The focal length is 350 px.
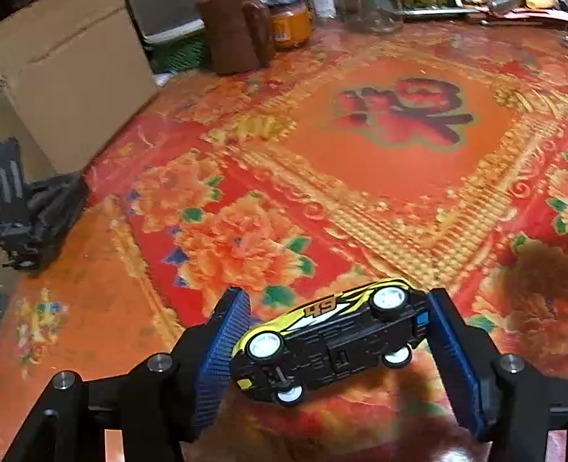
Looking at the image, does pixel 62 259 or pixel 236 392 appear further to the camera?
pixel 62 259

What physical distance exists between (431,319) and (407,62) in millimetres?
334

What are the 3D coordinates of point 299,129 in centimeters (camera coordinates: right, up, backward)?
(1.2, 8.7, -29.2)

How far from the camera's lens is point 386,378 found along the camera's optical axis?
0.140 metres

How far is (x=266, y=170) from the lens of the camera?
0.866 ft

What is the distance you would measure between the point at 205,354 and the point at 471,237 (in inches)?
6.08

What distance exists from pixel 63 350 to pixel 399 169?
0.265 metres

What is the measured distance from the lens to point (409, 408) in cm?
12.8

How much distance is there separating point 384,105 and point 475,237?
16.0cm

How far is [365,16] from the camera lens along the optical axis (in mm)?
414

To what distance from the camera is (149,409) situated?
0.064 metres

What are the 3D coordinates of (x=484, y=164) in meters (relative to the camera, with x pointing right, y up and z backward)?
(0.135, 0.044, -0.208)

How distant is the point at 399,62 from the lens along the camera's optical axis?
34.1cm

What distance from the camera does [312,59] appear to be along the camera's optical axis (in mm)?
398

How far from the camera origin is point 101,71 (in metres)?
0.361

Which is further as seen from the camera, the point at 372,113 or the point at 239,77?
the point at 239,77

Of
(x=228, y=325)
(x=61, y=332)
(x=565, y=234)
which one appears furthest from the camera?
(x=61, y=332)

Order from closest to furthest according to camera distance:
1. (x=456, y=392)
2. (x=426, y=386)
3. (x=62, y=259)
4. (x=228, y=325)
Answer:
(x=456, y=392)
(x=228, y=325)
(x=426, y=386)
(x=62, y=259)

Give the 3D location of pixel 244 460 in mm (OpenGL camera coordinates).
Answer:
(-21, -102, -132)

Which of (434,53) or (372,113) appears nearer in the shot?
(372,113)

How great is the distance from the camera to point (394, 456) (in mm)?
116

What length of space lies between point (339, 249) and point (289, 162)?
3.74 inches

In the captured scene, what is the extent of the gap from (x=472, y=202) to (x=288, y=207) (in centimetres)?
11.7
